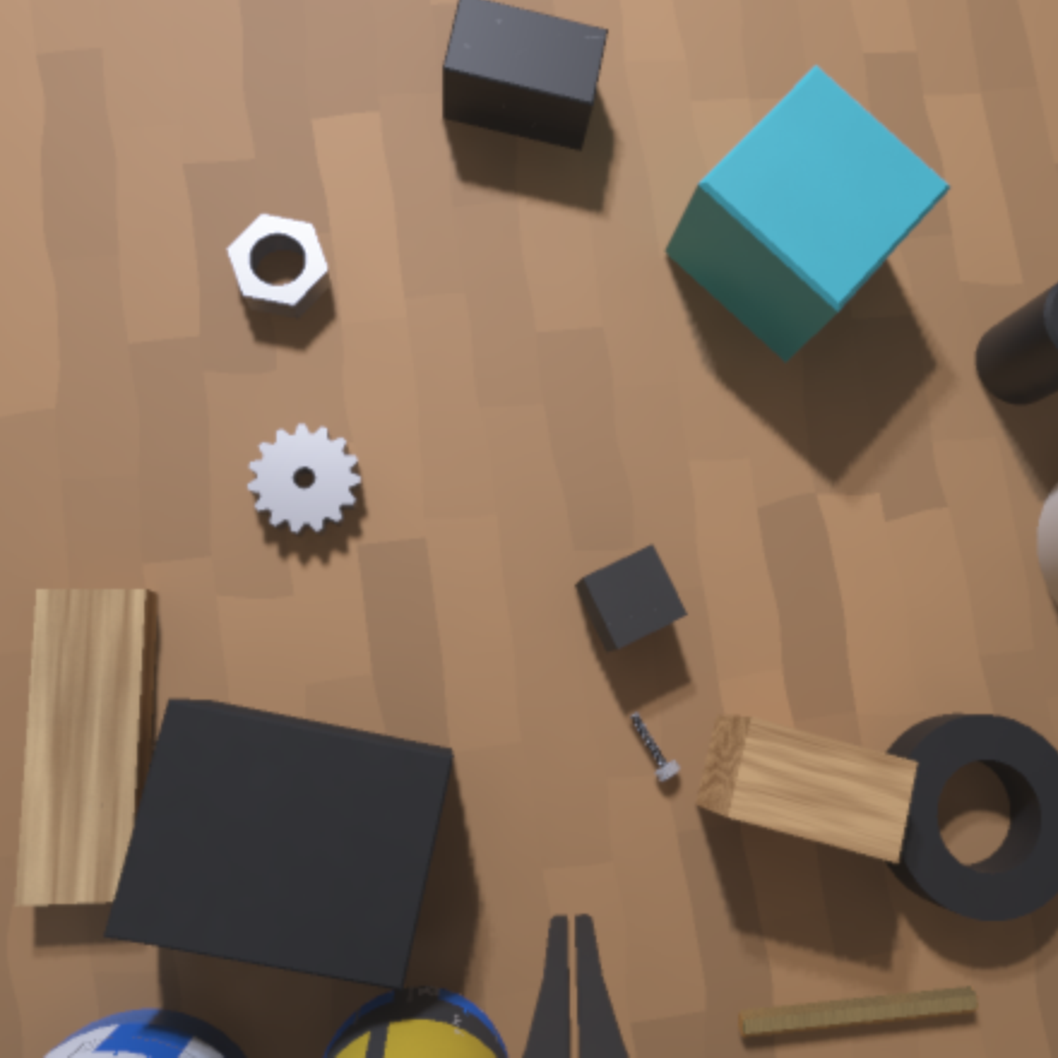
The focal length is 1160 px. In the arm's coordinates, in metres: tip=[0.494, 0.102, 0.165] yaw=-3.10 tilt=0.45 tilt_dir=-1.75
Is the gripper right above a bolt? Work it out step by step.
Bolt: pixel (655, 751)
Where the gripper would land: (502, 808)
Gap right in the image: about 0.045 m
Gap up in the image: about 0.014 m
Image right, in the arm's axes = (cos(yaw), sin(yaw)) = (cos(-3.10), sin(-3.10)) = (-0.999, -0.042)
Image up, in the arm's axes = (-sin(yaw), cos(yaw)) = (0.042, -0.999)
Move = gap right * image right + gap up * image up = 0.045 * (-0.999, -0.042) + 0.014 * (0.042, -0.999) = (-0.044, -0.016) m
Goal = tip + move = (0.494, 0.102) + (-0.044, -0.016) = (0.450, 0.086) m
Length of the move = sqrt((-0.044)^2 + (-0.016)^2) = 0.047 m
Lined up (within 0.02 m)? 0.047 >= 0.02, so no
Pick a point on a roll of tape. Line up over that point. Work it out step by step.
Roll of tape: pixel (1030, 830)
Where the gripper would land: (502, 808)
Gap right in the image: about 0.155 m
Gap up in the image: about -0.012 m
Image right, in the arm's axes = (cos(yaw), sin(yaw)) = (cos(-3.10), sin(-3.10)) = (-0.999, -0.042)
Image up, in the arm's axes = (-sin(yaw), cos(yaw)) = (0.042, -0.999)
Move = gap right * image right + gap up * image up = 0.155 * (-0.999, -0.042) + (-0.012) * (0.042, -0.999) = (-0.155, 0.005) m
Goal = tip + move = (0.494, 0.102) + (-0.155, 0.005) = (0.339, 0.107) m
Length of the move = sqrt((-0.155)^2 + 0.005^2) = 0.155 m
Lined up already (within 0.02 m)? 0.155 >= 0.02, so no
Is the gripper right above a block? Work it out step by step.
Block: pixel (631, 597)
Where the gripper would land: (502, 808)
Gap right in the image: about 0.036 m
Gap up in the image: about 0.059 m
Image right, in the arm's axes = (cos(yaw), sin(yaw)) = (cos(-3.10), sin(-3.10)) = (-0.999, -0.042)
Image up, in the arm's axes = (-sin(yaw), cos(yaw)) = (0.042, -0.999)
Move = gap right * image right + gap up * image up = 0.036 * (-0.999, -0.042) + 0.059 * (0.042, -0.999) = (-0.033, -0.060) m
Goal = tip + move = (0.494, 0.102) + (-0.033, -0.060) = (0.461, 0.042) m
Length of the move = sqrt((-0.033)^2 + (-0.060)^2) = 0.068 m
Lined up (within 0.02 m)? 0.068 >= 0.02, so no
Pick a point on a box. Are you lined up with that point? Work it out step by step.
Box: pixel (282, 842)
Where the gripper would land: (502, 808)
Gap right in the image: about -0.056 m
Gap up in the image: about -0.002 m
Image right, in the arm's axes = (cos(yaw), sin(yaw)) = (cos(-3.10), sin(-3.10)) = (-0.999, -0.042)
Image up, in the arm's axes = (-sin(yaw), cos(yaw)) = (0.042, -0.999)
Move = gap right * image right + gap up * image up = -0.056 * (-0.999, -0.042) + (-0.002) * (0.042, -0.999) = (0.056, 0.004) m
Goal = tip + move = (0.494, 0.102) + (0.056, 0.004) = (0.550, 0.106) m
Length of the move = sqrt(0.056^2 + 0.004^2) = 0.056 m
Lined up (within 0.02 m)? 0.056 >= 0.02, so no
